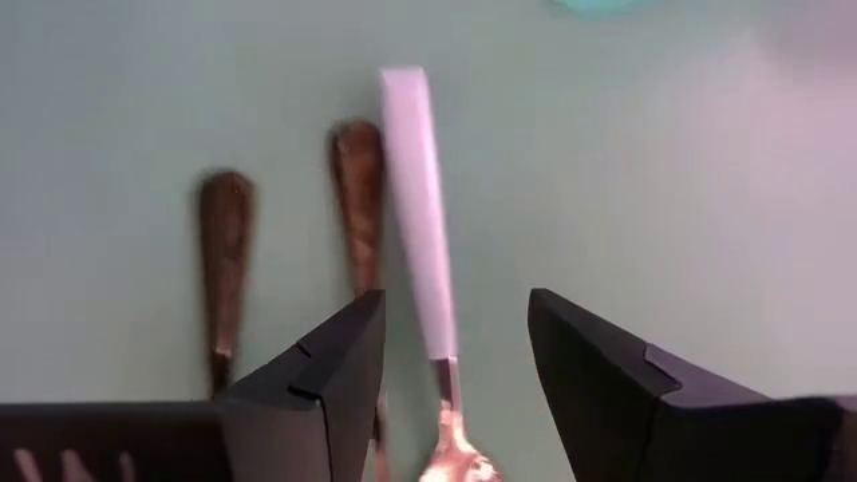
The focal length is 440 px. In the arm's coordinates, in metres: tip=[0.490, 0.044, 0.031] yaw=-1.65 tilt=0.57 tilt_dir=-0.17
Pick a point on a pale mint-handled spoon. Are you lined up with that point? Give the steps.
Pale mint-handled spoon: at (418, 228)
Where the gripper would land: (457, 318)
Gap right in the picture ≈ -0.012 m
Gap up in the picture ≈ 0.026 m
Picture right, in the arm's axes = (cos(yaw), sin(yaw)) = (cos(-1.65), sin(-1.65)) = (-0.079, -0.997)
Picture up, in the arm's axes = (-sin(yaw), cos(yaw)) = (0.997, -0.079)
Move = gap right × picture right + gap up × picture up = -0.012 × (-0.079, -0.997) + 0.026 × (0.997, -0.079) = (0.027, 0.010) m
New position = tip + move = (0.490, 0.044) + (0.027, 0.010) = (0.517, 0.054) m
Distance to move = √(0.027² + 0.010²) = 0.029 m
Lined up (within 0.02 m)? 0.029 ≥ 0.02, so no
